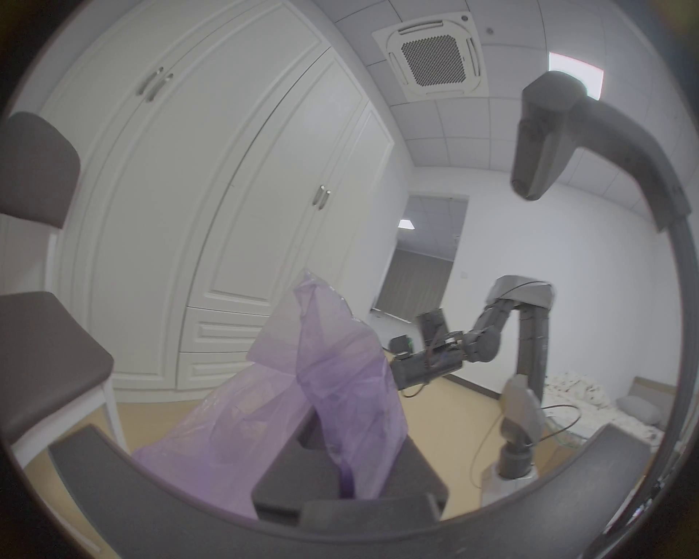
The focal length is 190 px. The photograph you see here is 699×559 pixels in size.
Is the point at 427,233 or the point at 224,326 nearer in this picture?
the point at 224,326

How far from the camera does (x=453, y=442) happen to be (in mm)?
851

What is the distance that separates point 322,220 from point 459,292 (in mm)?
1974

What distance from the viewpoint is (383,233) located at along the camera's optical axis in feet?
8.43

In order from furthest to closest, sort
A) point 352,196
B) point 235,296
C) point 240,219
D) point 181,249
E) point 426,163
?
point 426,163
point 352,196
point 235,296
point 240,219
point 181,249

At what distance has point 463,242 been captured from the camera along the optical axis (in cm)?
216.9

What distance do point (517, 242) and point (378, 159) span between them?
1.99 m

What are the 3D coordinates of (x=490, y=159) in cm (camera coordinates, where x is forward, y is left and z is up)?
(185.9, -187.9, 161.1)

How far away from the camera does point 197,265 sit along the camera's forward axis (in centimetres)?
52.2

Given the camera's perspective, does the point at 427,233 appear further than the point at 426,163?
Yes

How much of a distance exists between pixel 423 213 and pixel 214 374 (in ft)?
15.39

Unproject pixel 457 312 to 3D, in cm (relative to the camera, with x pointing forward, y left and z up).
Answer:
(209.1, -133.2, -39.2)

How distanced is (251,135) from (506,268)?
2.59 m

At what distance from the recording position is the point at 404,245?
6.21 meters

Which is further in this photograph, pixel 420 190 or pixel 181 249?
pixel 420 190

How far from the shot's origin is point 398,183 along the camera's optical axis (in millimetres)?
2484

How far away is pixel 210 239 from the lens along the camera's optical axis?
0.54m

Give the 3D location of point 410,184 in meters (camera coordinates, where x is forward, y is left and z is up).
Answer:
(2.771, -0.995, 1.551)

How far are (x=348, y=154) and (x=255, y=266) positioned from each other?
0.74 meters

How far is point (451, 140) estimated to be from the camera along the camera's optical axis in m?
1.91

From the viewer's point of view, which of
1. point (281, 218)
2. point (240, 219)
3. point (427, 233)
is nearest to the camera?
point (240, 219)

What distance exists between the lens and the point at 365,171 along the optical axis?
103.3 centimetres

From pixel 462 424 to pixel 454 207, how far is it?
3730 mm
